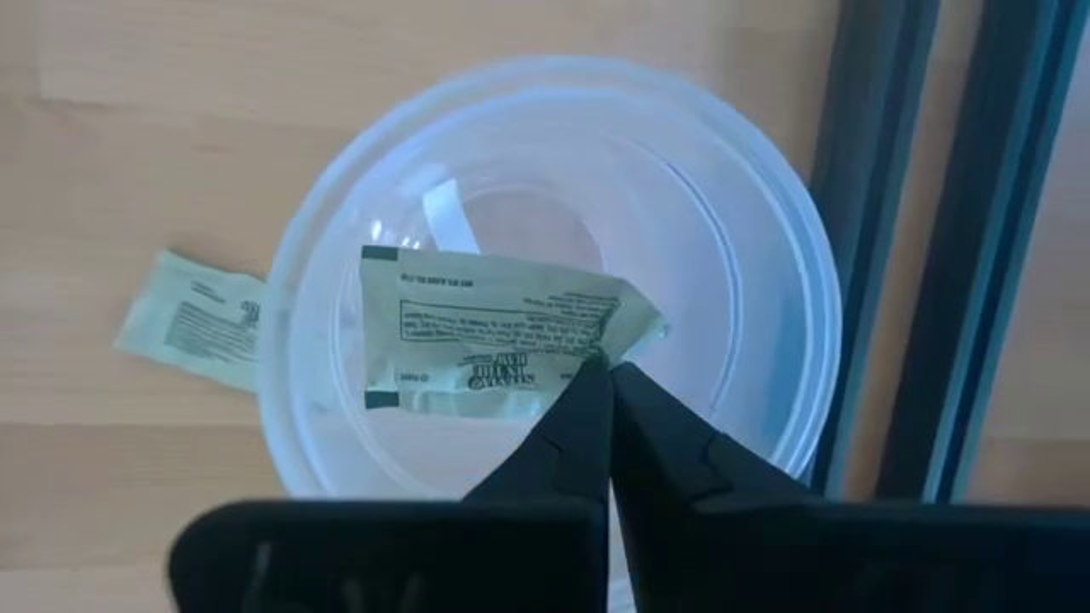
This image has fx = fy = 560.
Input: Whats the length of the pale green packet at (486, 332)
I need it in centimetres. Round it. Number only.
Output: 5
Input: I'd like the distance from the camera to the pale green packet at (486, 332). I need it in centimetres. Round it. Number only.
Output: 10
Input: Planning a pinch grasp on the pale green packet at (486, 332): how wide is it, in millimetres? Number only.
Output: 31
